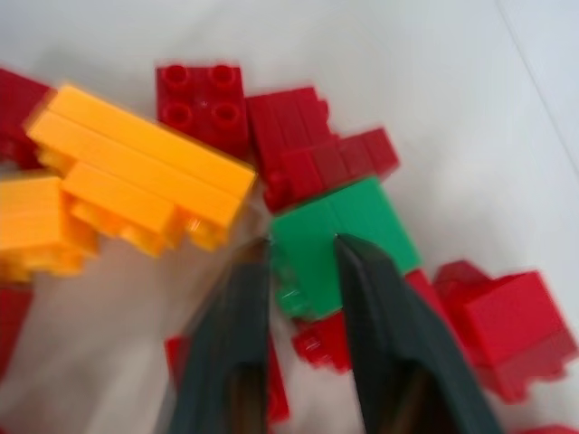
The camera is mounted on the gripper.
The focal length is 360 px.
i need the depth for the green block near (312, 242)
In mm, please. About 103 mm
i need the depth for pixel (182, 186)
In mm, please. About 94 mm
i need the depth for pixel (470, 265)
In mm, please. About 128 mm
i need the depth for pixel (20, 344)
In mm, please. About 101 mm
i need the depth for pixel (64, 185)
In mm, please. About 89 mm
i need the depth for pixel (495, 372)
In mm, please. About 103 mm
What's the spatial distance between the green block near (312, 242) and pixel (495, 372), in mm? About 65 mm
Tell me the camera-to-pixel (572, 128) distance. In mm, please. About 179 mm
